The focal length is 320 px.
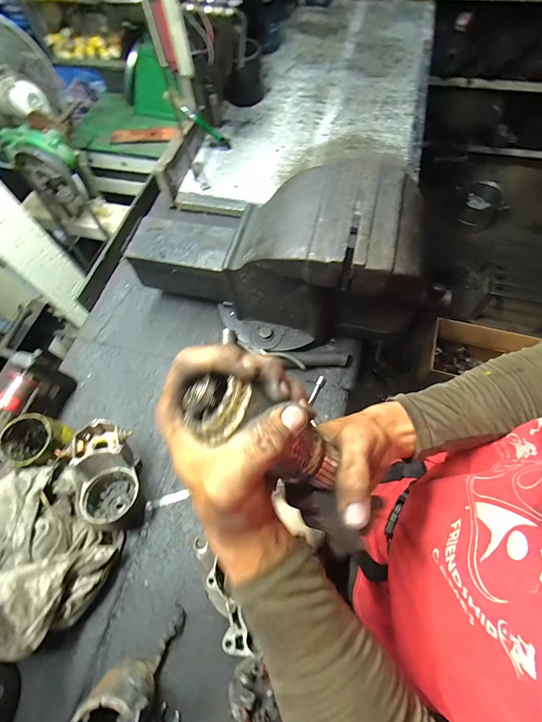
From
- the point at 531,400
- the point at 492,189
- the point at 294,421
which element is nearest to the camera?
the point at 294,421

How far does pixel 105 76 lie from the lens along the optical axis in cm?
123.9

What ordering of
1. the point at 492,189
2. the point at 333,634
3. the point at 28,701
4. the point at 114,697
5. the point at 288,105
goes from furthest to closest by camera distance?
the point at 492,189 > the point at 288,105 > the point at 28,701 > the point at 114,697 > the point at 333,634

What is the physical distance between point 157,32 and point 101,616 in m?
0.983

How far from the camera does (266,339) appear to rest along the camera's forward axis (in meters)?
0.631

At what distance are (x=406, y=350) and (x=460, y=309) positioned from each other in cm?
49.1

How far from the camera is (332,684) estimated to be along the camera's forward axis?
0.708 ft

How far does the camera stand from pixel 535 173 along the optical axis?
6.767ft

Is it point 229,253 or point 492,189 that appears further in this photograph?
point 492,189

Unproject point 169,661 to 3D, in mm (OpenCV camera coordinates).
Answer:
(-145, 428, 468)

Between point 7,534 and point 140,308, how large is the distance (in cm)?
46.5

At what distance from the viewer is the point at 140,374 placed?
0.659 metres

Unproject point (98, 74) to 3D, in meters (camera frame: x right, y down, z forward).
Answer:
(-0.668, -1.111, 1.241)

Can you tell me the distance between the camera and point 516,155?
2.088 m

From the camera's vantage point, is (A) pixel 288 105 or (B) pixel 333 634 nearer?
(B) pixel 333 634

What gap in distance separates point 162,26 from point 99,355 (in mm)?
605

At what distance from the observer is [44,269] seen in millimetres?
719

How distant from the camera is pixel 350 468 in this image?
0.236m

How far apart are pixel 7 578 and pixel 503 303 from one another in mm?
1978

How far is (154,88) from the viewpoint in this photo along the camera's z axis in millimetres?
1033

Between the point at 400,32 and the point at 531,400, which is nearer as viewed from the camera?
the point at 531,400

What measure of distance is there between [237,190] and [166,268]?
1.219 feet

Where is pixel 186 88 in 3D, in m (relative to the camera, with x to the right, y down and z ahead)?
(-0.209, -0.673, 0.792)
